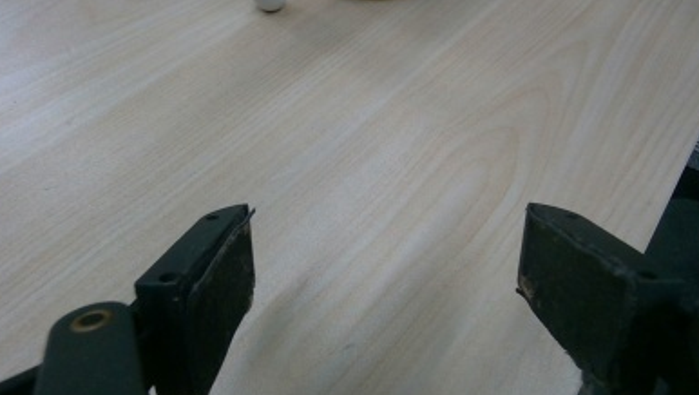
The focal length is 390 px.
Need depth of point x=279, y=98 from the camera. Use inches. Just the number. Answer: 6.6
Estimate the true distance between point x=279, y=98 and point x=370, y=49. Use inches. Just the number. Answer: 2.0
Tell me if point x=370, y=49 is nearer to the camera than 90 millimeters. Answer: No.
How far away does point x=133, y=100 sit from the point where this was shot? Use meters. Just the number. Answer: 0.163
